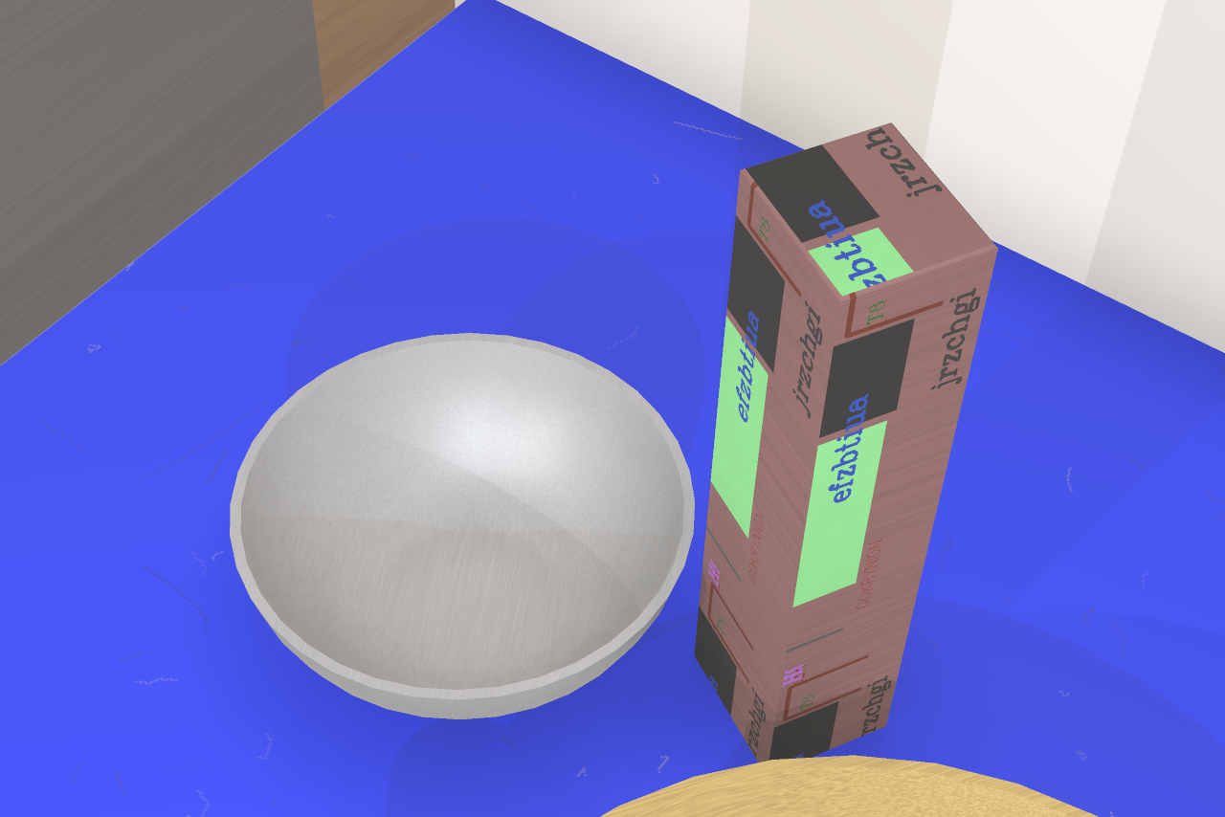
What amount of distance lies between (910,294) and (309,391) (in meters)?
0.221

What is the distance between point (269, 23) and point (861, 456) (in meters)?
0.495

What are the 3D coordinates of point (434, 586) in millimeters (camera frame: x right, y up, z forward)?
(-53, -53, 594)

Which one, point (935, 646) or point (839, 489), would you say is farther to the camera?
point (935, 646)

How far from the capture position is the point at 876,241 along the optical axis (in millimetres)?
426

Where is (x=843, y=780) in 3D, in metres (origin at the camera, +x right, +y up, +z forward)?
(0.059, -0.095, 0.512)

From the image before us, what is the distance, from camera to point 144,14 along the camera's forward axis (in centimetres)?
80.4

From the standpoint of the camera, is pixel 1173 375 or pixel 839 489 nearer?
pixel 839 489

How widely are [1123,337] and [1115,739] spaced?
0.523 ft

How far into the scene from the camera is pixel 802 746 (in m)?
0.555

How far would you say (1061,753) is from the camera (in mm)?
566

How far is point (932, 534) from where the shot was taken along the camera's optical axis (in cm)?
61.6

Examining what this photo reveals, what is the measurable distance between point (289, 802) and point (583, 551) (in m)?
0.114

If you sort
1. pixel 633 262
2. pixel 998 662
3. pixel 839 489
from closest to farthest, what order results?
pixel 839 489 → pixel 998 662 → pixel 633 262

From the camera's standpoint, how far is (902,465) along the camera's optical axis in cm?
47.2

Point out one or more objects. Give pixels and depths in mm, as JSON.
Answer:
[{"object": "box", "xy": [833, 433], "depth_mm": 449}]

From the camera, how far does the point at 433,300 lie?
26.64 inches

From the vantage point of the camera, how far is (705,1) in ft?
2.343
